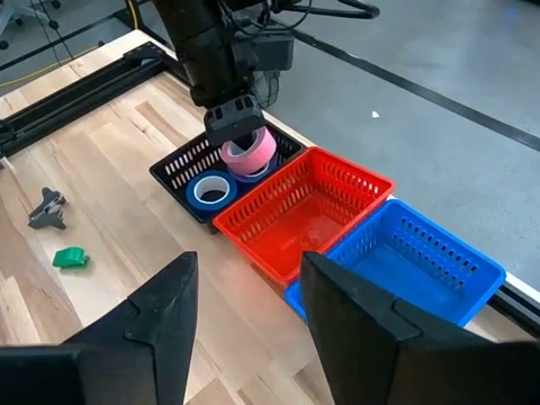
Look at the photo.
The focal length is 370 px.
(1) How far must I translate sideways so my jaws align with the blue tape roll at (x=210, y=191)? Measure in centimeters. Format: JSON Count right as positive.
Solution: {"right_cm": -2.2}
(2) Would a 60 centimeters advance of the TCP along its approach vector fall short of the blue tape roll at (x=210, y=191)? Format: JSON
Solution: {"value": false}
